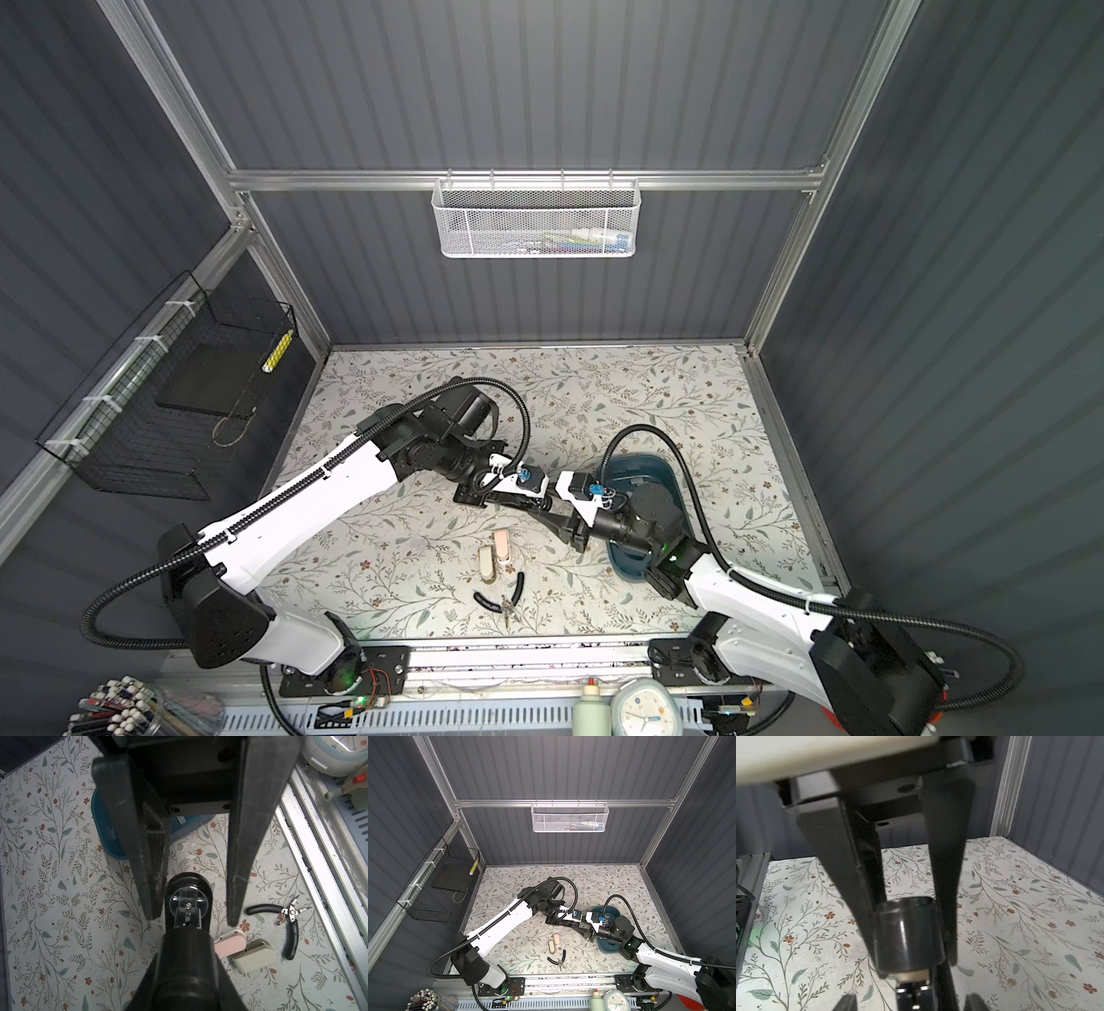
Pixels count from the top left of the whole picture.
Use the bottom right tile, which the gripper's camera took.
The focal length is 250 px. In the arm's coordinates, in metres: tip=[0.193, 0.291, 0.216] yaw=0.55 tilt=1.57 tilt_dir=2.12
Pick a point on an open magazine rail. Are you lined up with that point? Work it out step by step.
Open magazine rail: at (915, 1010)
Spot straight below the gripper: (908, 1007)
Error right in the image ≈ 0.001 m
Error up in the image ≈ -0.009 m
Image right, in the arm's axes = (cos(yaw), sin(yaw)) = (cos(0.55), sin(0.55)) = (0.853, 0.523)
Image up, in the arm's axes = (-sin(yaw), cos(yaw)) = (-0.523, 0.853)
Move = error right × image right + error up × image up = 0.001 × (0.853, 0.523) + (-0.009) × (-0.523, 0.853) = (0.006, -0.007) m
Goal = tip + move = (0.193, 0.291) + (0.006, -0.007) = (0.199, 0.284) m
Length of the move = √(0.006² + (-0.007)²) = 0.009 m
Lined up (within 0.02 m)? 0.009 < 0.02, so yes
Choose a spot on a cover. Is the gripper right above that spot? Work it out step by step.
Cover: at (907, 934)
Spot straight below the gripper: (908, 1007)
Error right in the image ≈ -0.003 m
Error up in the image ≈ 0.009 m
Image right, in the arm's axes = (cos(yaw), sin(yaw)) = (cos(0.55), sin(0.55)) = (0.853, 0.523)
Image up, in the arm's axes = (-sin(yaw), cos(yaw)) = (-0.523, 0.853)
Move = error right × image right + error up × image up = -0.003 × (0.853, 0.523) + 0.009 × (-0.523, 0.853) = (-0.007, 0.006) m
Goal = tip + move = (0.193, 0.291) + (-0.007, 0.006) = (0.186, 0.297) m
Length of the move = √((-0.007)² + 0.006²) = 0.009 m
Lined up (within 0.02 m)? 0.009 < 0.02, so yes
